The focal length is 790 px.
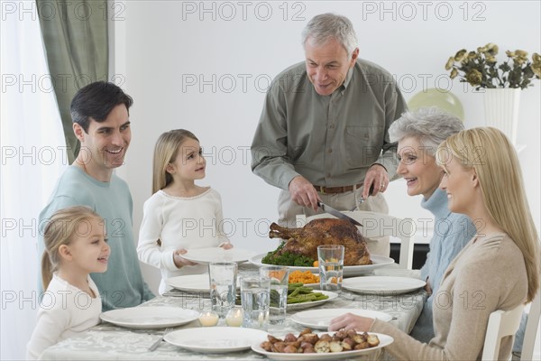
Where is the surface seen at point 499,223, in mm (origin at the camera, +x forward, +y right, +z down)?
(1884, 545, 102)

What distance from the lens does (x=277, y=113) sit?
3.41m

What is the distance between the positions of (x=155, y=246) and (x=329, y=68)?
0.97 metres

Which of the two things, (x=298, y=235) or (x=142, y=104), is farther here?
(x=142, y=104)

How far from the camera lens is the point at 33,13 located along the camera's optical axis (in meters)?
3.72

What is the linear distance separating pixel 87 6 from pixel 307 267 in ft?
8.05

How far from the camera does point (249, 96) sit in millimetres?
4910

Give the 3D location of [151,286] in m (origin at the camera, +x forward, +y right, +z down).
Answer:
(5.12, -0.77, 0.68)

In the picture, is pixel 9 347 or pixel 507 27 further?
pixel 507 27

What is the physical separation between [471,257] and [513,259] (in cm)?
10

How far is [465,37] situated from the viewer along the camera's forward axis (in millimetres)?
4660

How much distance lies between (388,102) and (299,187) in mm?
649

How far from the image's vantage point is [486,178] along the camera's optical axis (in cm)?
188

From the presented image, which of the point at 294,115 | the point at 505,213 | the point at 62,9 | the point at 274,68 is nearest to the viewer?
the point at 505,213

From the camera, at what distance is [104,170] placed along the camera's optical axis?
2543 mm

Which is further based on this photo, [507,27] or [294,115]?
[507,27]

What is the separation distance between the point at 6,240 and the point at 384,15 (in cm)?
256

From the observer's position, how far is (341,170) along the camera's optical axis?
332cm

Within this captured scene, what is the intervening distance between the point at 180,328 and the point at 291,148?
167 cm

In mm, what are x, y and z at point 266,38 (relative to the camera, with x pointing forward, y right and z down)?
(4859, -25, -870)

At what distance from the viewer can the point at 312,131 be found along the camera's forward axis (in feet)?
10.9

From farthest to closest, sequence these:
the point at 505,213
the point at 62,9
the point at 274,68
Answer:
1. the point at 274,68
2. the point at 62,9
3. the point at 505,213

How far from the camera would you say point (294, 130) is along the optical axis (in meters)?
3.40
